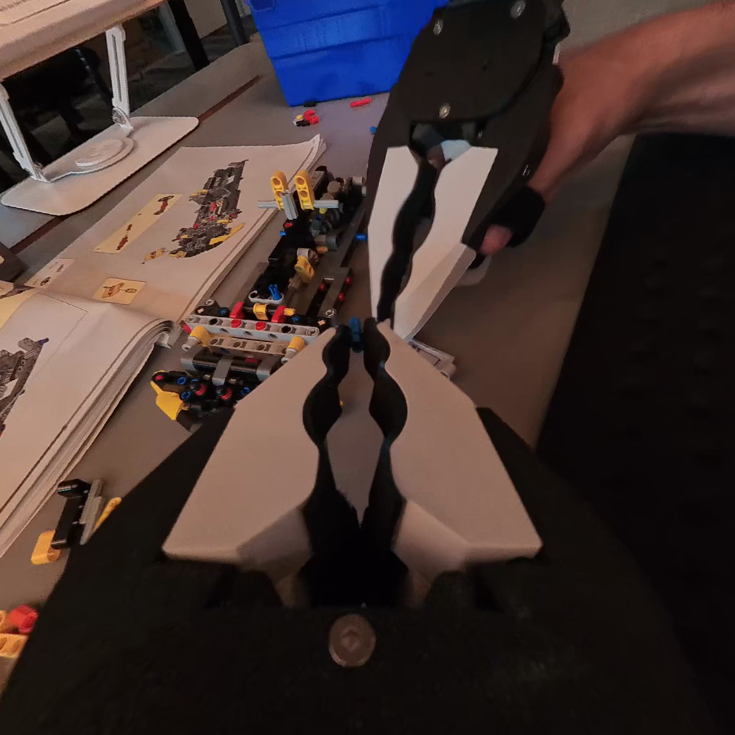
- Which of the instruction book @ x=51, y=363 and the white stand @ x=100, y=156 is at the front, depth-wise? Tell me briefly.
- Closer: the instruction book
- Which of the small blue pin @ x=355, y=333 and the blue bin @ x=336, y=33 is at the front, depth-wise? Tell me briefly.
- Closer: the small blue pin
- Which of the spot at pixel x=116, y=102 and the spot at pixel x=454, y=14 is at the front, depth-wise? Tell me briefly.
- Closer: the spot at pixel x=454, y=14
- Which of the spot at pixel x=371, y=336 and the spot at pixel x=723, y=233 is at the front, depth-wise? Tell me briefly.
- Closer: the spot at pixel x=371, y=336
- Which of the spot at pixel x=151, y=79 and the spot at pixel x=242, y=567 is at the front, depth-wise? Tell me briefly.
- Closer: the spot at pixel x=242, y=567
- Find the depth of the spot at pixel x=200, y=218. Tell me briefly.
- 0.348 metres or so.
